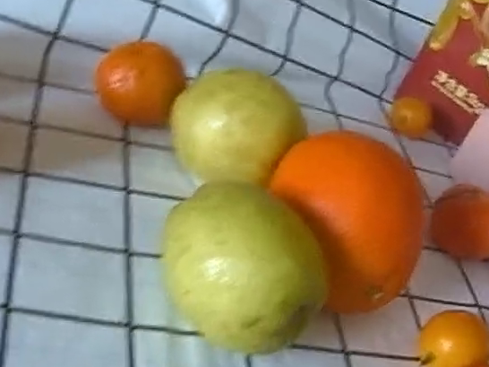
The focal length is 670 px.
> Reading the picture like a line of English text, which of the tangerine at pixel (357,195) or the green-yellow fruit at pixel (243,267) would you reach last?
The tangerine.
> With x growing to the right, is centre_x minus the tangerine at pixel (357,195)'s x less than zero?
Yes.
